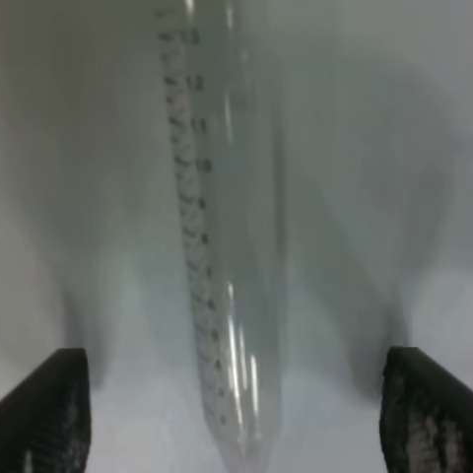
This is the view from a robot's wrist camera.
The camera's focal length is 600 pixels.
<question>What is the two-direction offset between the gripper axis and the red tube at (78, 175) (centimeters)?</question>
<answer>I can't spot any red tube.</answer>
